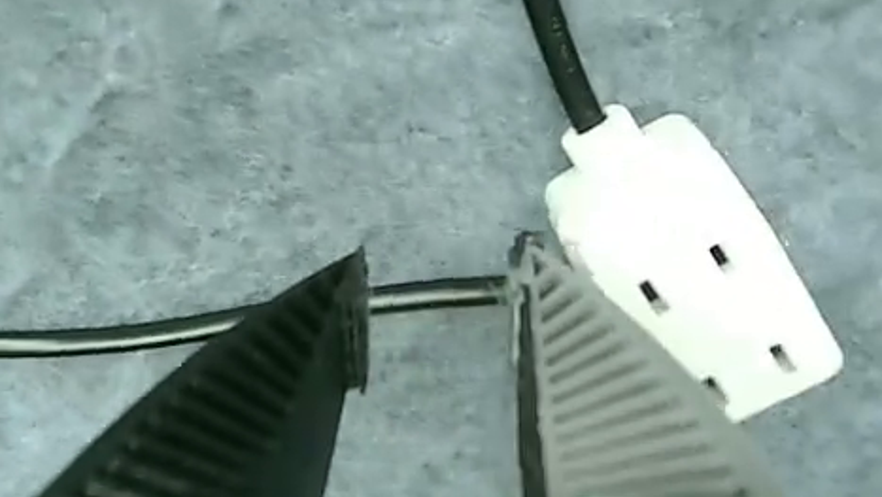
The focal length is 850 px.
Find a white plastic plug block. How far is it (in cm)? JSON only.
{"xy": [650, 210], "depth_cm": 12.7}
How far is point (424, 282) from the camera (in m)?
0.16
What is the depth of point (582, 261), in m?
0.13
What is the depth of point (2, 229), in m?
0.16
